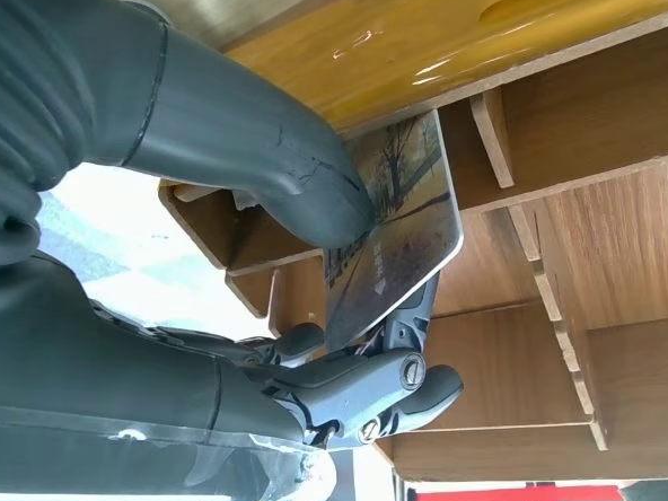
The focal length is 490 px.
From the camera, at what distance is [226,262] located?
0.197 meters

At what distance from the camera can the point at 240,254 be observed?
0.198 meters

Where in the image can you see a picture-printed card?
(401,242)

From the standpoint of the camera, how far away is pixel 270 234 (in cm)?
19.6

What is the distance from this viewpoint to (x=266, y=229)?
0.650ft
